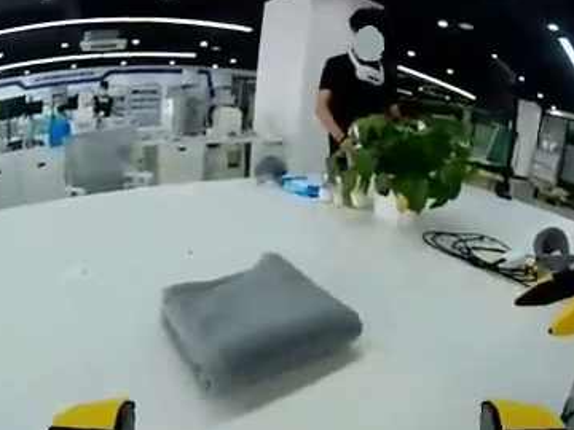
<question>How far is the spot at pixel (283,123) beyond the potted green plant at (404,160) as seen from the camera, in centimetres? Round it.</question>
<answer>280 cm</answer>
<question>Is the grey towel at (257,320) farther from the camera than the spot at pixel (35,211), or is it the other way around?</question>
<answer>the spot at pixel (35,211)</answer>
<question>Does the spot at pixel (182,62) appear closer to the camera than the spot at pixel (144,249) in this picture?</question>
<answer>no</answer>
